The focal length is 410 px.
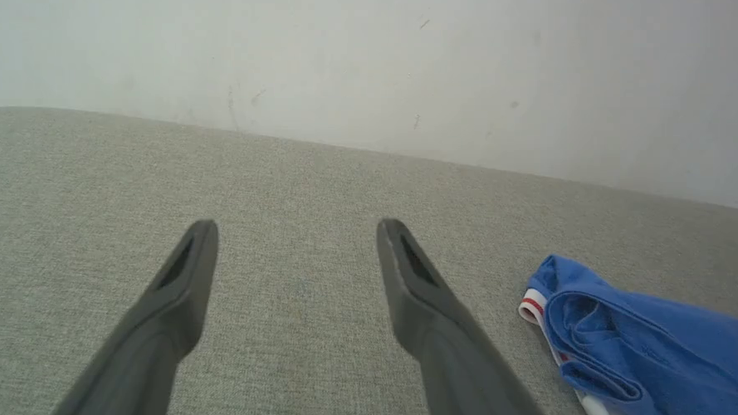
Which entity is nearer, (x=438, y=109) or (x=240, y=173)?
(x=240, y=173)

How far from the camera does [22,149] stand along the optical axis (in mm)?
318

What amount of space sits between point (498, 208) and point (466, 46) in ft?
0.870

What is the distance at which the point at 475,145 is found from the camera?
634mm

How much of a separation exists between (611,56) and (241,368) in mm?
608

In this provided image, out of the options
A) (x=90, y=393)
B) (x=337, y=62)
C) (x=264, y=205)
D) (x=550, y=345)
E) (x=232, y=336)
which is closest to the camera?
(x=90, y=393)

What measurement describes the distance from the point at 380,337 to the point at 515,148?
0.491 meters

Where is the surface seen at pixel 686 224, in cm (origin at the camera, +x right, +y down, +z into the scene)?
(33.1, 1.8, 45.8)

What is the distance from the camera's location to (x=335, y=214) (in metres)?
0.321

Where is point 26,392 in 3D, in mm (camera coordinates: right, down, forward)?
(-155, 85, 162)

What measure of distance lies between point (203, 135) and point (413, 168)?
0.227 m

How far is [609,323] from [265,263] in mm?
201

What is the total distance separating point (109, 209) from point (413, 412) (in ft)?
0.785

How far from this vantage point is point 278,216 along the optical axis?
30.2 cm

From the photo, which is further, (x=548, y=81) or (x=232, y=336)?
(x=548, y=81)

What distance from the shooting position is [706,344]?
0.706ft

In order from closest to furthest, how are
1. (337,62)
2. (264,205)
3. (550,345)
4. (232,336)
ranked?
1. (232,336)
2. (550,345)
3. (264,205)
4. (337,62)

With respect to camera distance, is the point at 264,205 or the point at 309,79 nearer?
the point at 264,205

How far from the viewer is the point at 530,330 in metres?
0.263

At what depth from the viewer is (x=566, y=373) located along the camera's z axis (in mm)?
225

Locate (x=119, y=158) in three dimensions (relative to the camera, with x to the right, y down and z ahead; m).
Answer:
(-0.219, -0.043, 0.330)

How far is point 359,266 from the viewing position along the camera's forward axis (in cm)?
27.3

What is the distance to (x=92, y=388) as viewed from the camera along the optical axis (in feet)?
0.187
